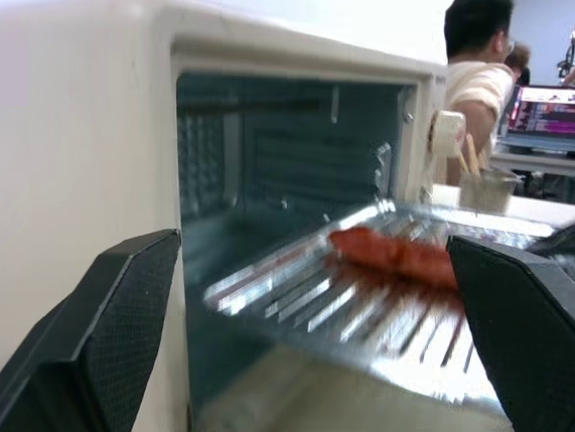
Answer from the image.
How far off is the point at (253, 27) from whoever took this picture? Looks like 15.7 centimetres.
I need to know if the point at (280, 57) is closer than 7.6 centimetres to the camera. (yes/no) no
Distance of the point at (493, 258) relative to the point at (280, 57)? It comes to 13.3 centimetres.
